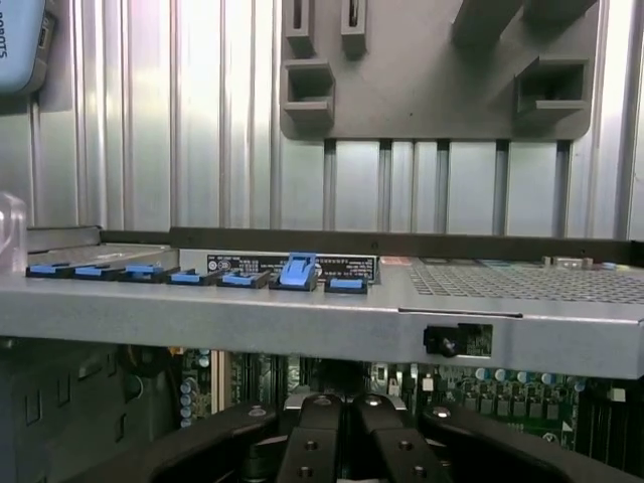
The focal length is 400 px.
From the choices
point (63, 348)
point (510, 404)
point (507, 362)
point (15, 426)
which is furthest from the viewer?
point (510, 404)

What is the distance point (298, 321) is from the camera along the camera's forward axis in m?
0.124

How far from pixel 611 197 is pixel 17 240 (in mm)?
347

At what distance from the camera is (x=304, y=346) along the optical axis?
0.124 meters

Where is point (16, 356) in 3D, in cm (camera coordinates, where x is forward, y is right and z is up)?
(16.6, -12.9, -4.7)

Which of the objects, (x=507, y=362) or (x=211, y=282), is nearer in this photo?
(x=507, y=362)

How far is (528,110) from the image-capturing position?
24.1cm

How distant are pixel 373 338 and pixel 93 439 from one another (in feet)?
0.611

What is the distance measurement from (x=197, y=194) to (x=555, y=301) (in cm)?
25.1

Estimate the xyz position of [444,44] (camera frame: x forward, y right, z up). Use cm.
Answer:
(27.0, 8.4, 13.8)

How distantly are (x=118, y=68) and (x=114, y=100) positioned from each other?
0.024 metres

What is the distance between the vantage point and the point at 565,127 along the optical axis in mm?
264

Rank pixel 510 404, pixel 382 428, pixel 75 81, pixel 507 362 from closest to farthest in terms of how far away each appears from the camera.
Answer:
pixel 382 428 → pixel 507 362 → pixel 510 404 → pixel 75 81

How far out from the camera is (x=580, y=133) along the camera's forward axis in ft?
0.866

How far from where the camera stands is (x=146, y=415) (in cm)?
26.4

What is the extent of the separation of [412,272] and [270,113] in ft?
0.549

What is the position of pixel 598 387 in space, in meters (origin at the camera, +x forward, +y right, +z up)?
(0.249, 0.176, -0.090)

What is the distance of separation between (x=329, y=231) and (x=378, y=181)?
0.053 metres

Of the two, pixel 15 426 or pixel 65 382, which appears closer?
pixel 15 426

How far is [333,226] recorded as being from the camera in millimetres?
294

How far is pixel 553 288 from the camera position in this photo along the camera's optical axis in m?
0.165

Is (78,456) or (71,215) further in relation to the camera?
(71,215)

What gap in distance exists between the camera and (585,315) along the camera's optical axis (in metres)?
0.116
